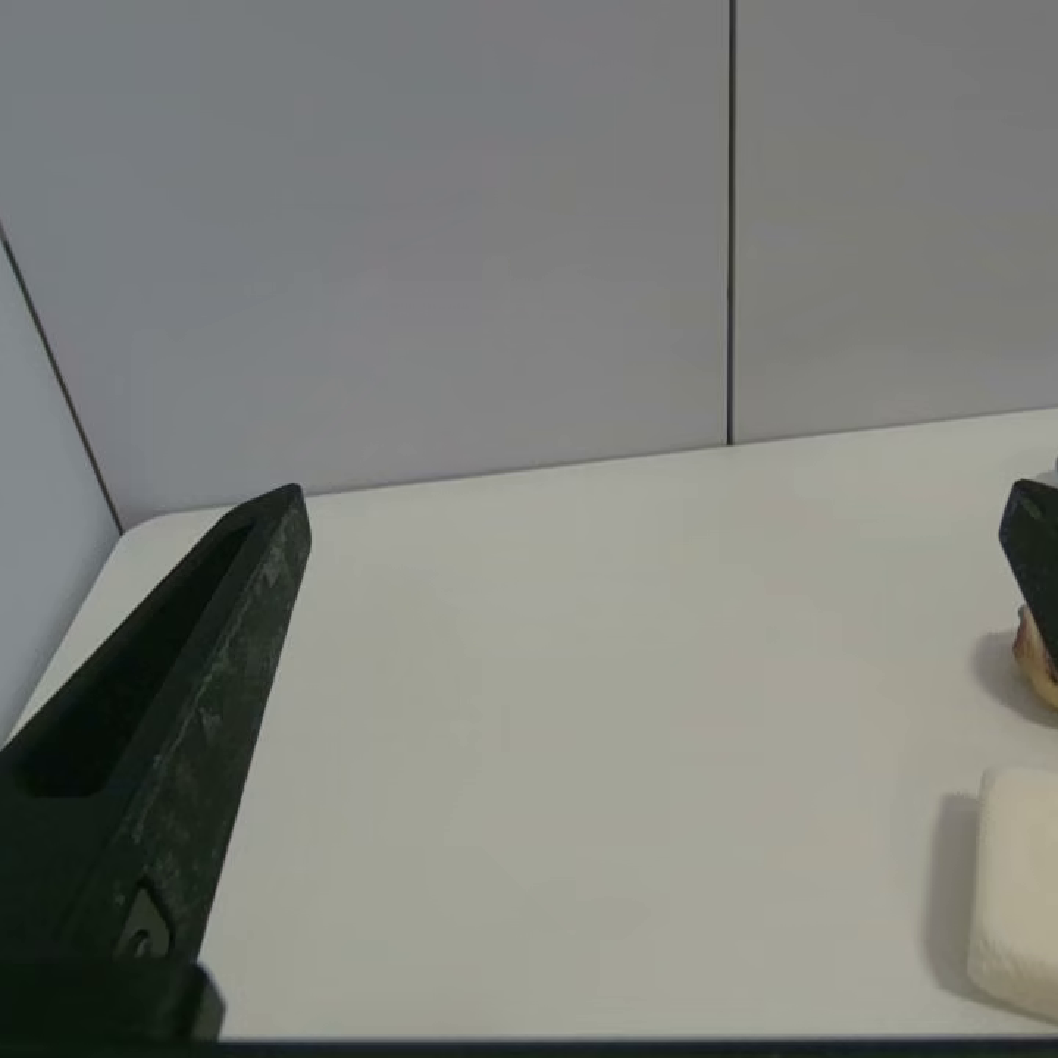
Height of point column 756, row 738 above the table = 0.000 m.
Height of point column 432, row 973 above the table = 0.000 m.
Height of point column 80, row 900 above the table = 0.244 m.
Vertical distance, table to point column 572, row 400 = 0.045 m.
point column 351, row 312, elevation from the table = 0.120 m.
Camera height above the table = 0.297 m.
